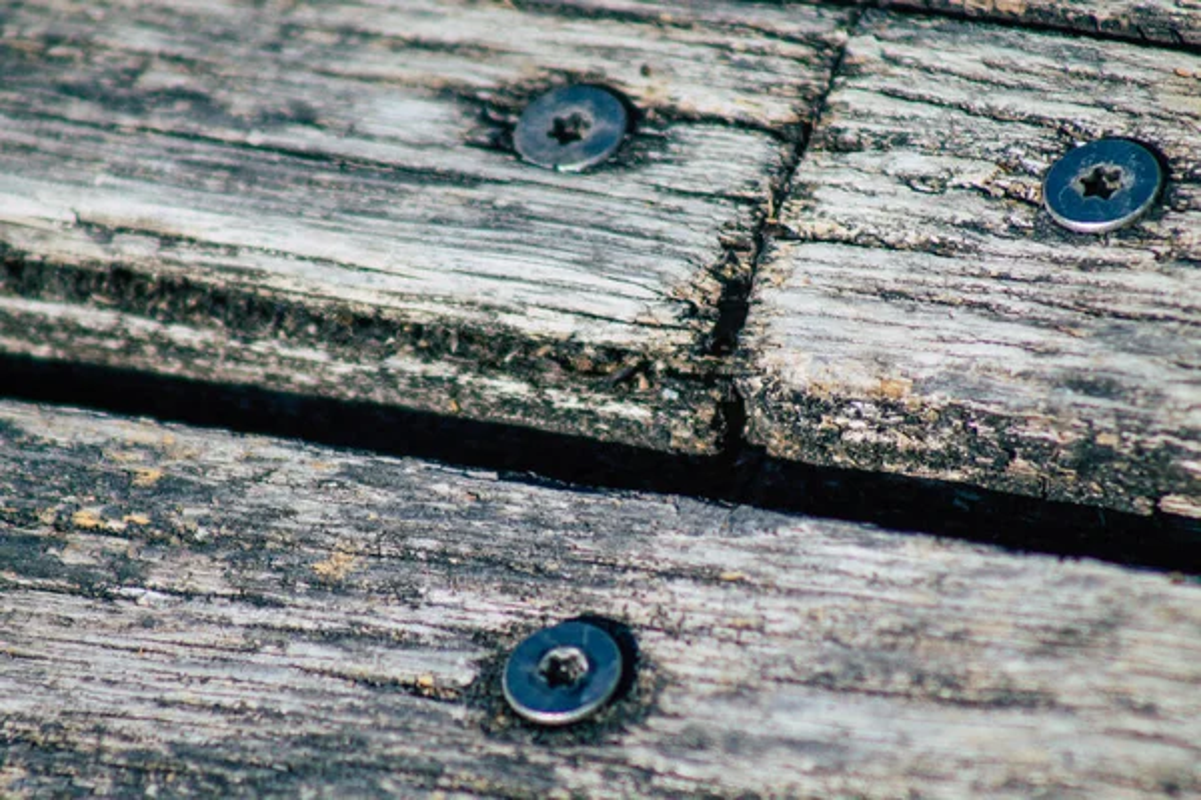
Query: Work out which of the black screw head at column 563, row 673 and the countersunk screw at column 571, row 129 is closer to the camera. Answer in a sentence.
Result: Comparing the black screw head at column 563, row 673 and the countersunk screw at column 571, row 129, the smaller distance from the camera belongs to the black screw head.
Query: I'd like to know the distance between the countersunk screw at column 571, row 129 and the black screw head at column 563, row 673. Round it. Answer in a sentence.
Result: Going straight from the countersunk screw at column 571, row 129 to the black screw head at column 563, row 673 covers 0.07 m.
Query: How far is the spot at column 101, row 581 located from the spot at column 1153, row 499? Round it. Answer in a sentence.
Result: The segment joining the spot at column 101, row 581 and the spot at column 1153, row 499 has a length of 0.10 m.
